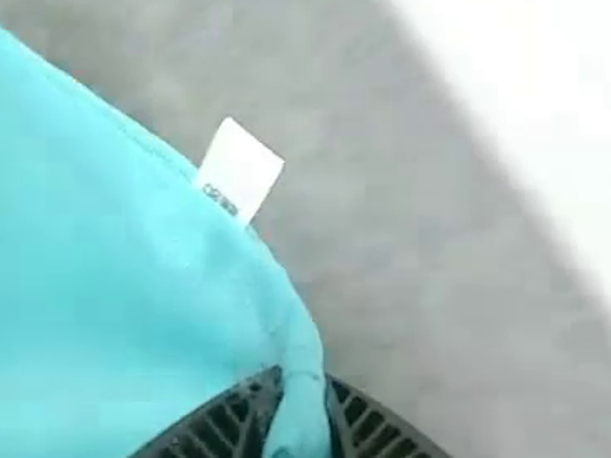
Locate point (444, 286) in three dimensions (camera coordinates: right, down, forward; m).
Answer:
(0.083, 0.034, 0.445)

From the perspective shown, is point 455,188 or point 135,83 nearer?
point 135,83

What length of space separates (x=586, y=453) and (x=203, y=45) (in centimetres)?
34.5

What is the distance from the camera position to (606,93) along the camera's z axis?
0.41 m

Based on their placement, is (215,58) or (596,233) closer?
(215,58)

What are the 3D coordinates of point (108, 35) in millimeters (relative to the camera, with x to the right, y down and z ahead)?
(-95, -94, 378)

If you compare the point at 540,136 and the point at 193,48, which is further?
the point at 540,136

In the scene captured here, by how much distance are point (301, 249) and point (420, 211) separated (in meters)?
0.09

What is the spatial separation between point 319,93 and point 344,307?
0.12m

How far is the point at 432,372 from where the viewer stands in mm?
428

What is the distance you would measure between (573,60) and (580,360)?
7.82 inches

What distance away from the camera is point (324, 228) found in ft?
1.36

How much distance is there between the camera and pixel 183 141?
38.5 centimetres

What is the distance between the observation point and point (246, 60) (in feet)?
1.35

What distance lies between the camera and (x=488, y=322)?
45.5cm

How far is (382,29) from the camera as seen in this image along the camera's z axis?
459mm

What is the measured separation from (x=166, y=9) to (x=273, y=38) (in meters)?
0.06

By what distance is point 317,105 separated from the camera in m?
0.43

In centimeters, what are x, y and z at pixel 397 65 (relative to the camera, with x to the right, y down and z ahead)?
(5.6, -9.9, 45.9)

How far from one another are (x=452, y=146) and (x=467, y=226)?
2.01 inches

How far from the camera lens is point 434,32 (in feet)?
1.51
